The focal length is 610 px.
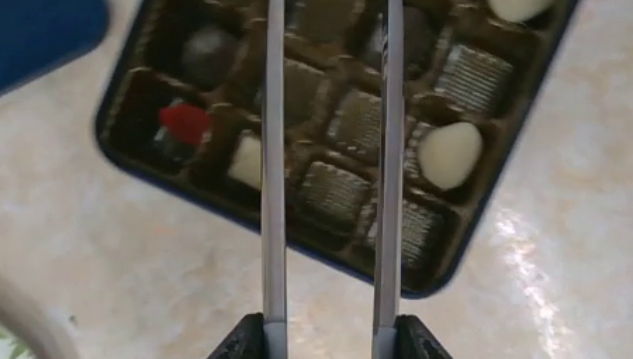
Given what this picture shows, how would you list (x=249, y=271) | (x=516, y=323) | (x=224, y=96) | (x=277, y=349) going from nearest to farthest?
1. (x=277, y=349)
2. (x=224, y=96)
3. (x=516, y=323)
4. (x=249, y=271)

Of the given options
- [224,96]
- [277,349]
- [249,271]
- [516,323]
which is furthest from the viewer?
[249,271]

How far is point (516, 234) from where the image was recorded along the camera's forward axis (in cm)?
31.9

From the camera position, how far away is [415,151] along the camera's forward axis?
31.6 cm

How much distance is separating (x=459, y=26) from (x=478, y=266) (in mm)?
124

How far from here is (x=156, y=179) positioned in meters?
0.288

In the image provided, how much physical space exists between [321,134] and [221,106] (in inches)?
2.33

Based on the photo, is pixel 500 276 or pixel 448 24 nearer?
pixel 448 24

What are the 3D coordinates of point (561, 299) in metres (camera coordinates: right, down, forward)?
(0.132, 0.064, 0.315)

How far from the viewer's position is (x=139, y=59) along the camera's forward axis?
297mm

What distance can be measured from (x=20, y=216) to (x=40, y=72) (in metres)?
0.082

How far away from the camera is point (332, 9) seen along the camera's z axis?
332 mm

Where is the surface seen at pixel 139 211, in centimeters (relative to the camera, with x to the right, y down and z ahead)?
(-9.9, 1.9, 35.0)

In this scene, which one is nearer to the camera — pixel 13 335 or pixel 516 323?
pixel 516 323

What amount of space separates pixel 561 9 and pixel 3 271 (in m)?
0.331

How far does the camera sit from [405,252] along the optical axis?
0.320 metres

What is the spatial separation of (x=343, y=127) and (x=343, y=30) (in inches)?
1.98

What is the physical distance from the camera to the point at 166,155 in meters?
0.334

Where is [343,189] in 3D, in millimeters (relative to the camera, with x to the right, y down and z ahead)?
(15, 6, 328)

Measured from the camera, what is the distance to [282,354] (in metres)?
0.117

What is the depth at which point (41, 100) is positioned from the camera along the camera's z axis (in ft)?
1.180

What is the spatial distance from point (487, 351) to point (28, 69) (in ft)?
0.983

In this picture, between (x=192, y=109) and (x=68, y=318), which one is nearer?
(x=192, y=109)
